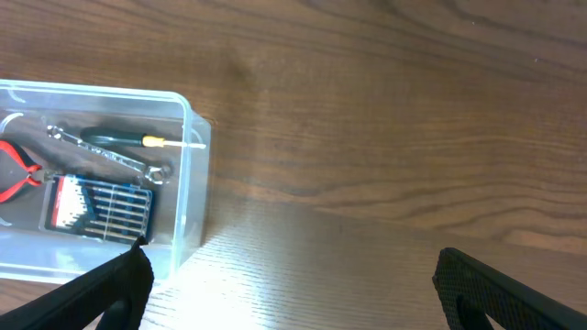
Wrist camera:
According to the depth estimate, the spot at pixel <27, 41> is 39 centimetres from the camera.
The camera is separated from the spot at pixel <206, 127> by 36 centimetres.
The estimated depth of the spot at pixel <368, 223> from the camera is 36 centimetres.
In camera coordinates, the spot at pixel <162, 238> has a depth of 37 centimetres.
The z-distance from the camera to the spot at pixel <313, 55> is 37 centimetres.
